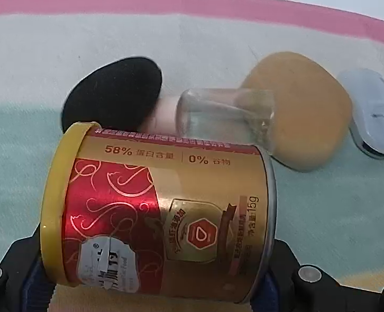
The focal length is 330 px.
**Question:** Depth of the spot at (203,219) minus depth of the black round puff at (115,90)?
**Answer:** approx. -1.9 inches

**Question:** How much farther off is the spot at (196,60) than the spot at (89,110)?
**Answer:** approx. 2.0 inches

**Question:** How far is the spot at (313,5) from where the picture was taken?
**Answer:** approx. 8.9 inches

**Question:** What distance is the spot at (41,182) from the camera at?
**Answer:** approx. 5.4 inches

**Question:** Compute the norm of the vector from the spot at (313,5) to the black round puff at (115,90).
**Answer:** approx. 7.3 inches

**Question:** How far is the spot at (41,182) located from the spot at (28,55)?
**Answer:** approx. 3.4 inches

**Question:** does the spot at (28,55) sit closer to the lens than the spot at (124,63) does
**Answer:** no

